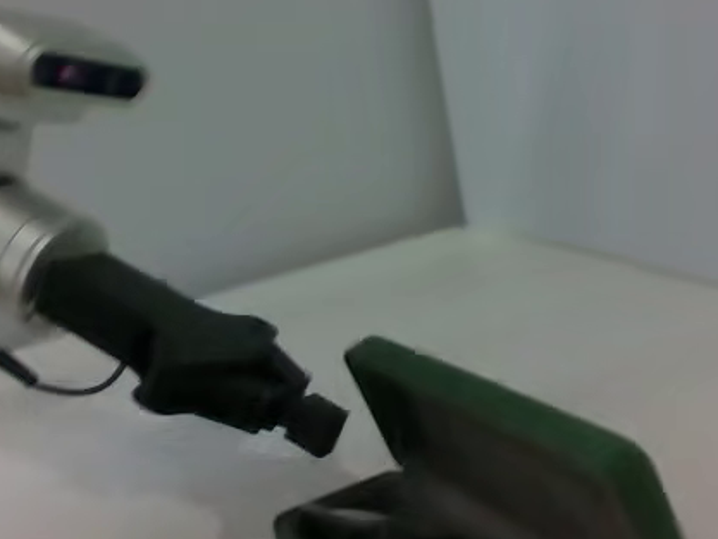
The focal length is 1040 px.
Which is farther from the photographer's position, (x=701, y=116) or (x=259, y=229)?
(x=259, y=229)

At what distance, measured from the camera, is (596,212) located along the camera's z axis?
764 millimetres

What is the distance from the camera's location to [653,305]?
0.686m

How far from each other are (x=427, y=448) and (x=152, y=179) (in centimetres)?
45.9

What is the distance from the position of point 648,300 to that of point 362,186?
12.00 inches

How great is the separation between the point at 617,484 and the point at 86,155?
56.6cm

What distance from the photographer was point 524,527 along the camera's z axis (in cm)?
39.9

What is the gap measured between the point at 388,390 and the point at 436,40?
0.539m

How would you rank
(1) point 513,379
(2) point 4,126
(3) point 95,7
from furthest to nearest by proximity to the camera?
1. (3) point 95,7
2. (1) point 513,379
3. (2) point 4,126

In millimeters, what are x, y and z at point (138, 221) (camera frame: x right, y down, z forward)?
(-176, -38, 826)

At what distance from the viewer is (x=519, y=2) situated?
0.770 meters

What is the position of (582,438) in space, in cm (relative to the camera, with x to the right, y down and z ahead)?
(7.1, 5.4, 34.2)

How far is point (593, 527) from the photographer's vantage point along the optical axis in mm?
354

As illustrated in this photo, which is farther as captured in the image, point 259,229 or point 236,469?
point 259,229

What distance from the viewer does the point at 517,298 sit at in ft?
2.426

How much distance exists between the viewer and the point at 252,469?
0.540 meters

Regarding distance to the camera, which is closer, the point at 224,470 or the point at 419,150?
the point at 224,470

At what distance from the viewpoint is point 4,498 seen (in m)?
0.544

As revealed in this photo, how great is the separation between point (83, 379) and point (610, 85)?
0.405 m

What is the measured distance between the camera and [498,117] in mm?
847

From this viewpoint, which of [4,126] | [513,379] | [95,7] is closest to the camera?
[4,126]

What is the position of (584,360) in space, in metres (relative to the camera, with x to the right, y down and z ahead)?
(0.131, 0.053, 0.619)

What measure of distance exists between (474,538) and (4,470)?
287 millimetres
